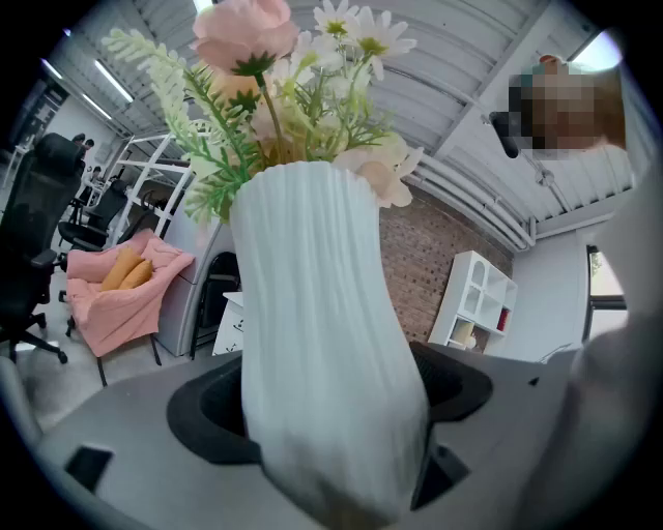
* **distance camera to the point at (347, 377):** 5 centimeters.
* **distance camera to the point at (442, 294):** 150 centimeters.
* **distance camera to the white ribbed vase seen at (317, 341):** 5 centimeters.
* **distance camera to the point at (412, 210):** 159 centimeters.
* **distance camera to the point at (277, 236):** 6 centimeters.
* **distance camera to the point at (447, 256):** 154 centimeters.
